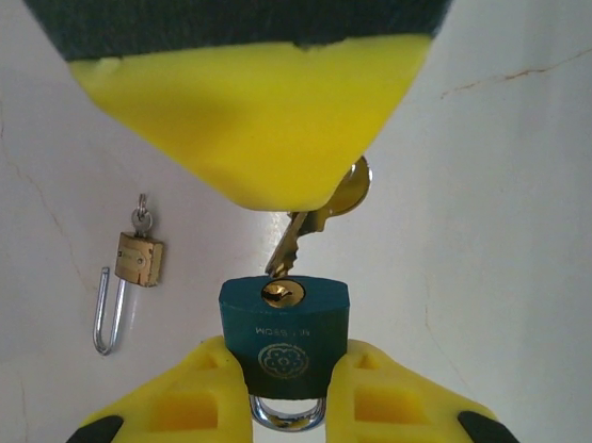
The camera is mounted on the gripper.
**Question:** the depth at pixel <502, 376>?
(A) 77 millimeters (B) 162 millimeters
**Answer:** (B) 162 millimeters

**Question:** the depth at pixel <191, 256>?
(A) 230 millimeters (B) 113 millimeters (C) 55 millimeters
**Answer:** (A) 230 millimeters

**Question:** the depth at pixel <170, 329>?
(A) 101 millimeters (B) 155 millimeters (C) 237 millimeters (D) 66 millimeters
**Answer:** (C) 237 millimeters

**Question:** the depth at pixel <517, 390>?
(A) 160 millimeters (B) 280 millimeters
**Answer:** (A) 160 millimeters

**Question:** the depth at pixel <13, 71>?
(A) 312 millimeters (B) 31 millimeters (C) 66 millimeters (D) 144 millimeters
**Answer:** (A) 312 millimeters

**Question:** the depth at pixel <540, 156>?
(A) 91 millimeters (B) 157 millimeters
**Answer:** (B) 157 millimeters

